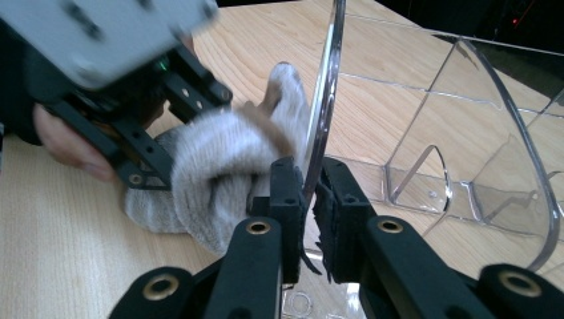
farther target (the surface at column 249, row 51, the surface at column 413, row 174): the surface at column 249, row 51
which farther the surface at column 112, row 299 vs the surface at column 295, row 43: the surface at column 295, row 43
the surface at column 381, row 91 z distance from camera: 35.9 cm
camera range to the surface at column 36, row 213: 20.0 cm
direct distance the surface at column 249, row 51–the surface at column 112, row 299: 32.3 cm
